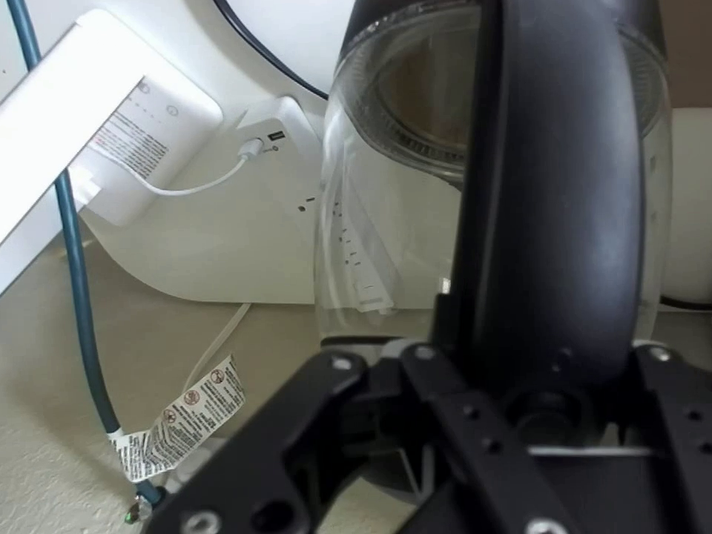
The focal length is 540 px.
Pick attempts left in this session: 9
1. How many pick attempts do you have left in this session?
I have 9 pick attempts left in this session.
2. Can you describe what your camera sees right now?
A clear container with a large black handle is close to the camera, with black gripper parts below it. Behind it are a white power strip with a white cable plugged in and other white items. On the left, a dark teal cord with a printed warning tag hangs down.
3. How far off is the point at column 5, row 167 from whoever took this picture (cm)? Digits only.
24.9
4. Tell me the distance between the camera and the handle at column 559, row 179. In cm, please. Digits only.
11.0
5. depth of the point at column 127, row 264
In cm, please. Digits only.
60.4
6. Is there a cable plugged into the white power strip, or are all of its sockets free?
A white cable is plugged into the power strip.
